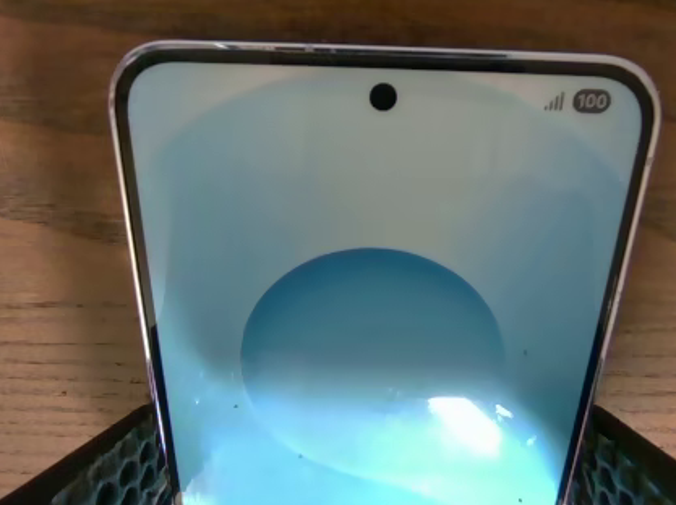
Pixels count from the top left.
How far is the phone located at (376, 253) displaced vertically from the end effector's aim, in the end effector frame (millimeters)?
40 up
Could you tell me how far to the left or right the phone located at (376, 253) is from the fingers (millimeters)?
3 to the right
